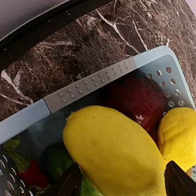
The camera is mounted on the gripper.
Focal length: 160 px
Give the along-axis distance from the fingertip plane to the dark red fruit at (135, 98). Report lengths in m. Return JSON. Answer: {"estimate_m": 0.066}
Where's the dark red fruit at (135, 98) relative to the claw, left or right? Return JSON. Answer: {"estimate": "right"}
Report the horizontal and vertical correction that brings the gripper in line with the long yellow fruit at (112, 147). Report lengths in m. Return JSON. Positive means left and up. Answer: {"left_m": 0.007, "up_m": 0.018}
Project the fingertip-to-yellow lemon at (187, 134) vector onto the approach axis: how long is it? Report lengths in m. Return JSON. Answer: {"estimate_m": 0.037}
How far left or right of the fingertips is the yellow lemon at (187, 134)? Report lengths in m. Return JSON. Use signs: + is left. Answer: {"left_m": -0.058}
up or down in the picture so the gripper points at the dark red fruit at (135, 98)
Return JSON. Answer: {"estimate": "up"}
